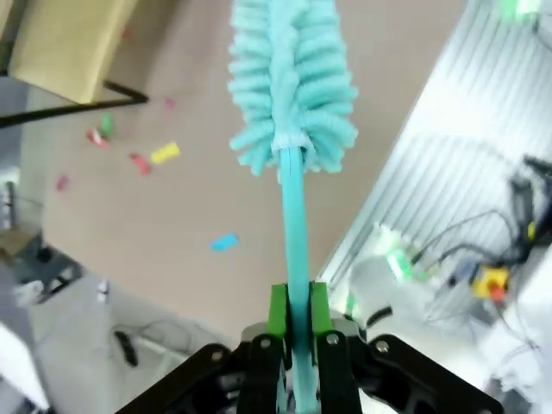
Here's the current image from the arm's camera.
camera depth of the spot at pixel (385, 366) = 8.9 cm
estimated depth of the shelf located at (65, 43) = 29.2 cm
the duster located at (288, 77) depth value = 12.4 cm
more distant: the spot at pixel (363, 347) or the spot at pixel (54, 209) = The spot at pixel (54, 209)
measured depth of the spot at pixel (161, 271) = 58.4 cm
sensor-to-spot at pixel (395, 183) distance = 62.4 cm
the spot at pixel (91, 186) camera range = 53.3 cm
line length the spot at pixel (161, 271) to the shelf located at (65, 43) = 44.6 cm
